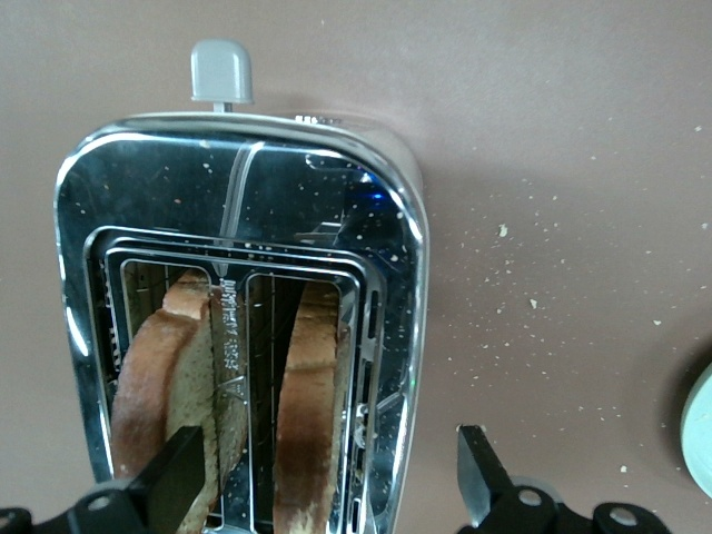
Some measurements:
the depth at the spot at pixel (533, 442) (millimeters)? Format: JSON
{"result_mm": 388}
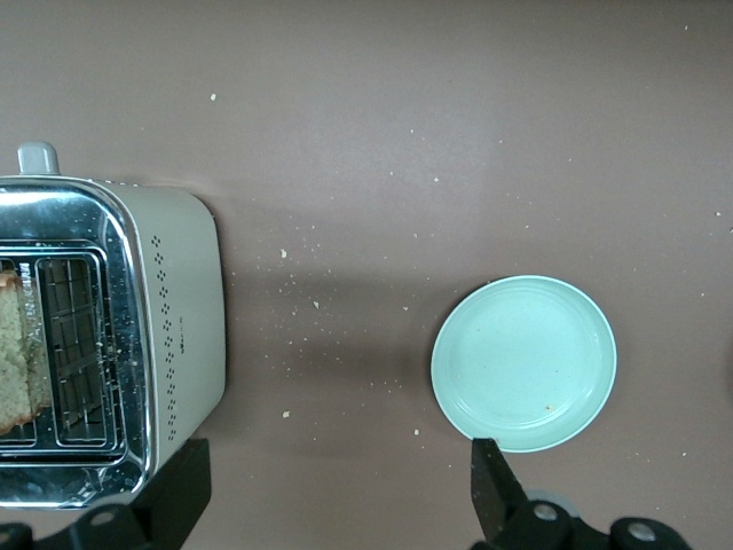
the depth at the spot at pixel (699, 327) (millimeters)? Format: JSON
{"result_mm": 489}
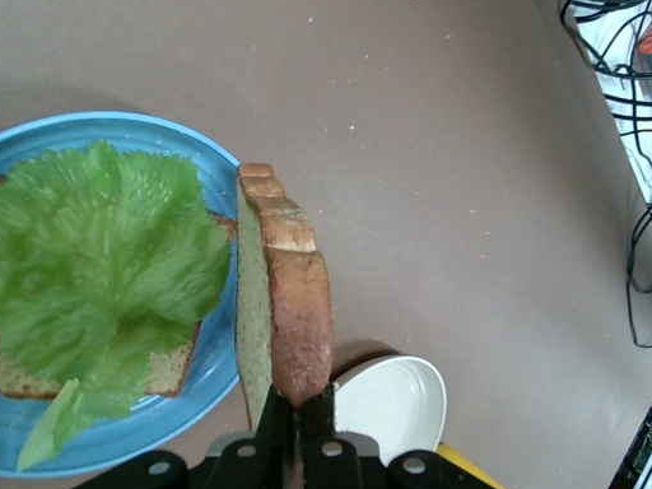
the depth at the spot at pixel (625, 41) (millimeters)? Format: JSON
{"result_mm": 564}
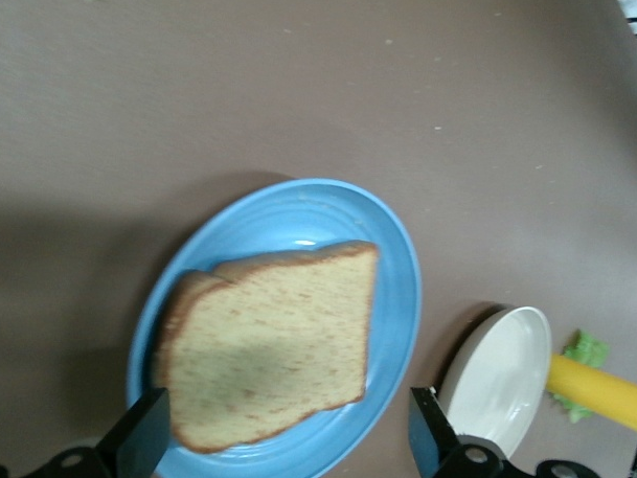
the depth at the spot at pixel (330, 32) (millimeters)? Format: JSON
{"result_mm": 240}
